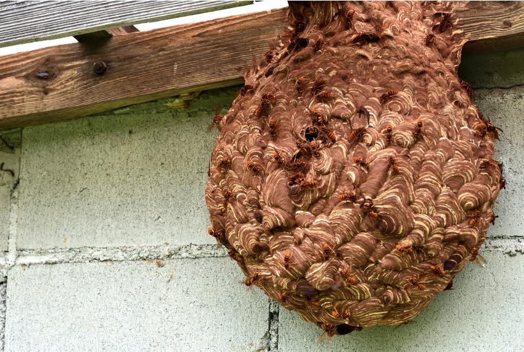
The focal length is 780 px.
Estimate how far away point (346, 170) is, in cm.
92.9
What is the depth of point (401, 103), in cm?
95.0
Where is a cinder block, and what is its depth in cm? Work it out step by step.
Location: (134, 308)
Edge pixels: (7, 306), (267, 308)
Size in pixels = √((267 - 7)² + (308 - 306)²) = 260 px
Real size ≈ 39.0 cm
Distance from the camera = focal length × real size / size in pixels = 780 × 39.0 / 260 = 117.0 cm
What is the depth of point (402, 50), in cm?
97.4
